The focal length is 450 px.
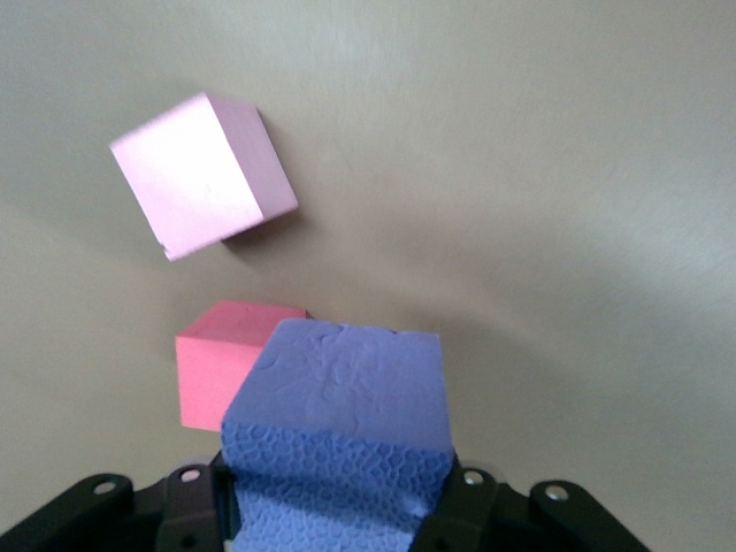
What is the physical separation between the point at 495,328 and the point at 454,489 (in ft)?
0.605

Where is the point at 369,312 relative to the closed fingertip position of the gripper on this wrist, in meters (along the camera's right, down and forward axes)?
(0.009, -0.042, 0.127)

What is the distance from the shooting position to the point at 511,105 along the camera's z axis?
0.804 feet

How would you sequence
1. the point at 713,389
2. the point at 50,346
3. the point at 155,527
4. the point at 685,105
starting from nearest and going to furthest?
the point at 155,527 → the point at 685,105 → the point at 713,389 → the point at 50,346

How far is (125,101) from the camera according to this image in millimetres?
273

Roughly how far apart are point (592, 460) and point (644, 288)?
0.124 meters

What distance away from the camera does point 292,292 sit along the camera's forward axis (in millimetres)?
295

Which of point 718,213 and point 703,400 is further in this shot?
point 703,400

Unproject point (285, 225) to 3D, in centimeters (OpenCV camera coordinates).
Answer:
(-5.4, -3.5, 28.2)

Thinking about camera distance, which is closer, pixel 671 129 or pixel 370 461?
pixel 370 461

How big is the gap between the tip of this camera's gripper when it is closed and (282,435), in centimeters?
5.6

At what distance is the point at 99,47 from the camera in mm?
265

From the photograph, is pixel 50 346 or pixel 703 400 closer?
pixel 703 400

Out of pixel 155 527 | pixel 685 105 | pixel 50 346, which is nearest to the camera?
pixel 155 527

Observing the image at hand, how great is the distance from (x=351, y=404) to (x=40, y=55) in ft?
0.985

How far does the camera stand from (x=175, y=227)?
0.228m

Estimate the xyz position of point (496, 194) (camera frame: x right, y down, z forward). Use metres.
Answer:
(0.073, -0.050, 0.260)

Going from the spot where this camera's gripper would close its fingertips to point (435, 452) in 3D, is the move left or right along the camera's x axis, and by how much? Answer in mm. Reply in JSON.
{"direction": "right", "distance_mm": 26}

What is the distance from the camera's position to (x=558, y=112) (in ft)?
0.797

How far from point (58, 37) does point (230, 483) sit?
11.43 inches

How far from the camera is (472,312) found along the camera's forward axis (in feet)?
0.926

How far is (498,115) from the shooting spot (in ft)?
0.812

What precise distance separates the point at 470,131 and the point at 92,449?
1.221ft

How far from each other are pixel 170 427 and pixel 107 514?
0.265 metres

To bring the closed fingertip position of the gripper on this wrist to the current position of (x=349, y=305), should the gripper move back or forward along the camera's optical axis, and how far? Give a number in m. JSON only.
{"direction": "forward", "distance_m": 0.128}

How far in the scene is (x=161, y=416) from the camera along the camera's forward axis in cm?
33.8

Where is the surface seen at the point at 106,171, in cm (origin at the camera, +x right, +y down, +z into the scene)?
(-17.2, -7.1, 28.7)
